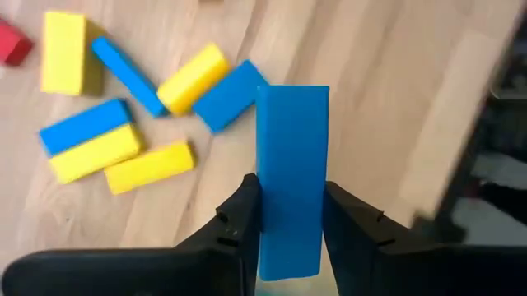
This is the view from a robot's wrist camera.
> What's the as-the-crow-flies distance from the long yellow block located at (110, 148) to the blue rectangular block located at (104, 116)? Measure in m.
0.027
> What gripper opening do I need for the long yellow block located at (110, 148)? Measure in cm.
2.5
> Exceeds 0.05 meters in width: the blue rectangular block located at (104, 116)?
No.
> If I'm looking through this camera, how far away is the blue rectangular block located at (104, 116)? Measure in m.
0.221
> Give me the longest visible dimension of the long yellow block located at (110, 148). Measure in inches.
3.1
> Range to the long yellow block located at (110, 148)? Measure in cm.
22.4
